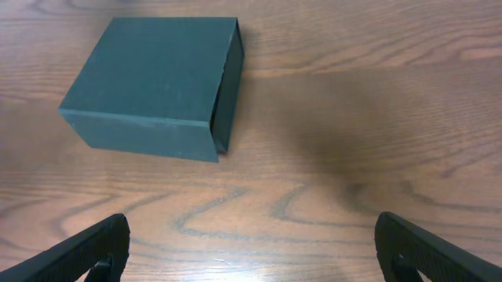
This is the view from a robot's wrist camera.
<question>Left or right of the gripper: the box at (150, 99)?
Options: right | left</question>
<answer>left</answer>
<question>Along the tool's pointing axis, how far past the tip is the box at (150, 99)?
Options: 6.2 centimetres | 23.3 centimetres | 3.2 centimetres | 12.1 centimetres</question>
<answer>23.3 centimetres</answer>
